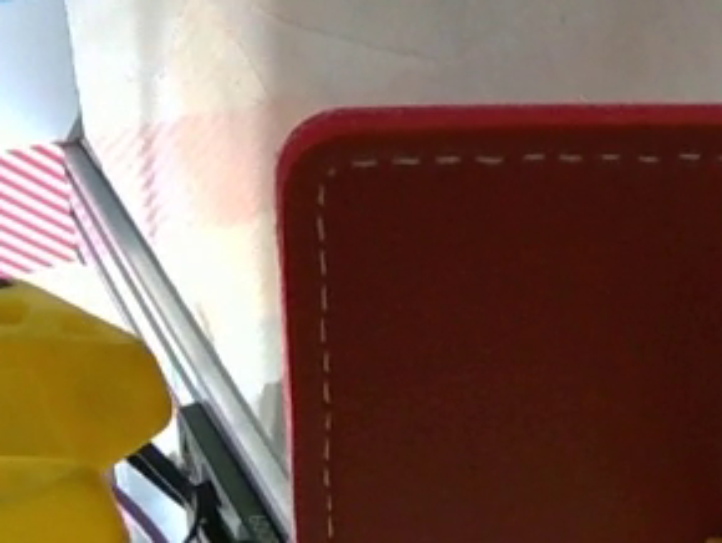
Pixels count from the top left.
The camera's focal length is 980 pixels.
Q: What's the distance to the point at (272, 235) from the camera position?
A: approx. 288 millimetres
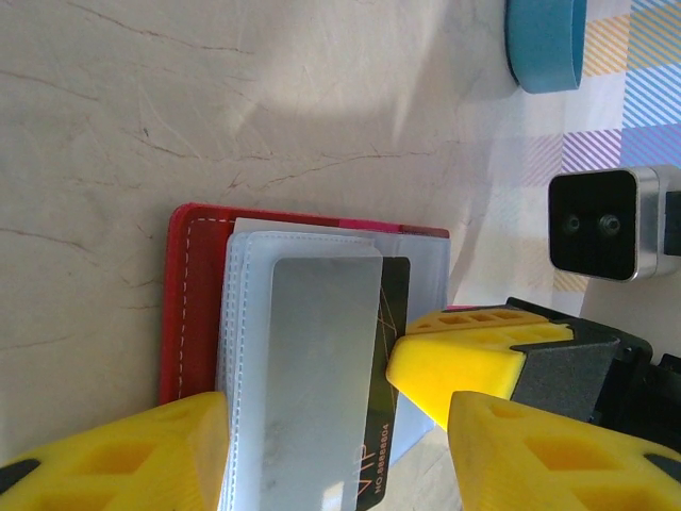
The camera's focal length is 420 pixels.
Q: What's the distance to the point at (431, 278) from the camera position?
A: approx. 169 millimetres
